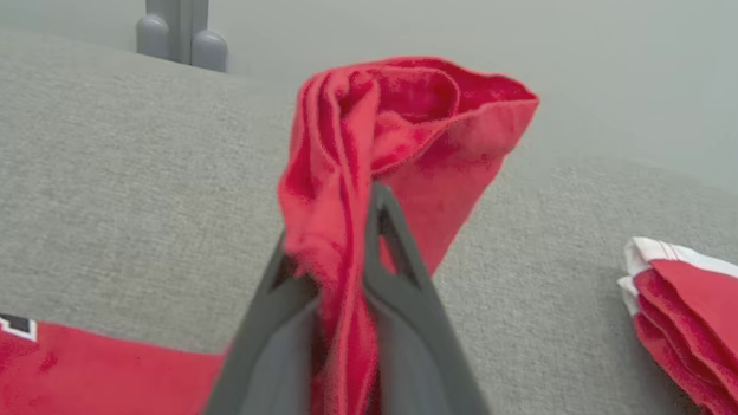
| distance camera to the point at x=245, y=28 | 25.9 inches |
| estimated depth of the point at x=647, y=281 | 11.0 inches |
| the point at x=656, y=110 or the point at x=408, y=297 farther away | the point at x=656, y=110 |
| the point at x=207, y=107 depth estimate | 13.7 inches |
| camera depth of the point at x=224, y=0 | 25.0 inches |
